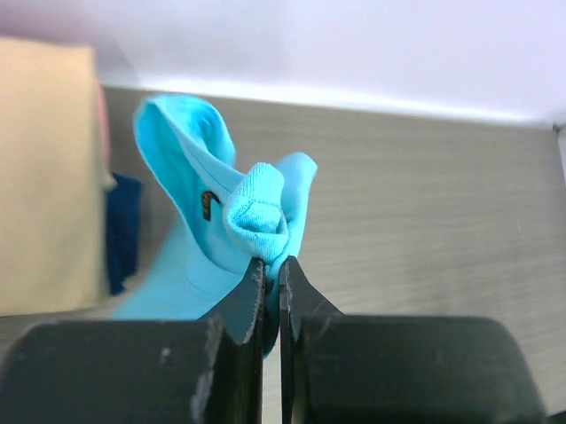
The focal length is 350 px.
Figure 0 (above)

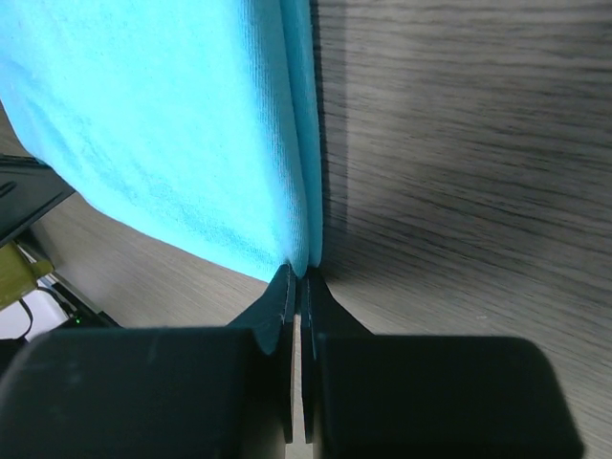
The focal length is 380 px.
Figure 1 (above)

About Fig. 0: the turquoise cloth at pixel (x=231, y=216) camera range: 5.4 inches
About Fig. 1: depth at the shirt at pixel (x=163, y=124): 5.6 inches
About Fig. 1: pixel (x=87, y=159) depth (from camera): 7.7 inches
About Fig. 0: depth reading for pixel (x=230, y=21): 13.7 inches
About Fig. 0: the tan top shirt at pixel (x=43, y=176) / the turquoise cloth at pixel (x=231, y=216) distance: 8.6 inches
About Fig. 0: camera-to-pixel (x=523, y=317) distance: 24.8 inches
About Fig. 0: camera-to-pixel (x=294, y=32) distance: 14.8 inches
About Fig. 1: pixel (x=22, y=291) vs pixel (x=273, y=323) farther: pixel (x=22, y=291)
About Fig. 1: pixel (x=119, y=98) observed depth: 6.0 inches
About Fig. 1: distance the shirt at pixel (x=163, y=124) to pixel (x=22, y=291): 18.9 inches
